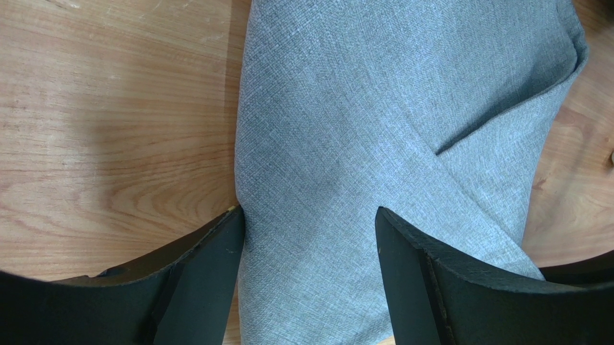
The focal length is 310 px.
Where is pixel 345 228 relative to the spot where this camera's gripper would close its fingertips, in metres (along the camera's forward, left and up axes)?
(0.030, -0.020, -0.012)

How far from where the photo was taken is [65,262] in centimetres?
12.4

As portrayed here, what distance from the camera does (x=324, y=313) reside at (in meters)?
0.184

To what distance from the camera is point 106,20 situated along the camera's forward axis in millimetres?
106

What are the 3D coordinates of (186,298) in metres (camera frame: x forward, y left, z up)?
(0.080, 0.032, -0.032)

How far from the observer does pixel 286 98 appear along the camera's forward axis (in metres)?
0.141

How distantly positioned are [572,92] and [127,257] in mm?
343

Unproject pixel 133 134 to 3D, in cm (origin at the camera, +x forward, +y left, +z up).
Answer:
(12.1, 7.0, 1.6)

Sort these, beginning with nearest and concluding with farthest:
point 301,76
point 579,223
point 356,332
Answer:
point 301,76 < point 356,332 < point 579,223

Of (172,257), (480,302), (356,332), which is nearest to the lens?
(480,302)

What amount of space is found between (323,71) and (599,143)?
0.333 meters

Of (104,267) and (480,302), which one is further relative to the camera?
(104,267)

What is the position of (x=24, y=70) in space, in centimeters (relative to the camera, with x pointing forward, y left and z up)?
(10.1, 9.4, 3.4)

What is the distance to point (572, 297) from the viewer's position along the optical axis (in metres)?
0.041

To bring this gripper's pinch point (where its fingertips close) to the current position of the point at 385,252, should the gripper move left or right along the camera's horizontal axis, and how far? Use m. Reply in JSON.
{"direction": "right", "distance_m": 0.031}

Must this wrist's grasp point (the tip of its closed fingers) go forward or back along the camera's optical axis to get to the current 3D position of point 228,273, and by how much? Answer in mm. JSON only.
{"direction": "back", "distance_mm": 30}

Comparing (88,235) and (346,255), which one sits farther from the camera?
(346,255)

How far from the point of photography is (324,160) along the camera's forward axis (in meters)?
0.160

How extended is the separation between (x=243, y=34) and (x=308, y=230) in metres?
0.099

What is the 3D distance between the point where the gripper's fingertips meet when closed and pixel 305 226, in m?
0.018

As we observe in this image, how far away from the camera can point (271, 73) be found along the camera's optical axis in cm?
13.4

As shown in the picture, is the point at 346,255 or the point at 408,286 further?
the point at 346,255

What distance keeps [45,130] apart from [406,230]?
0.132m

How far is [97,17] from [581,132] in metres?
0.375

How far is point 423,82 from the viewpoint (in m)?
0.177

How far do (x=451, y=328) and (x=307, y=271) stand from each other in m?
0.111

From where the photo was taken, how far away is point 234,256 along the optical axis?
0.129m
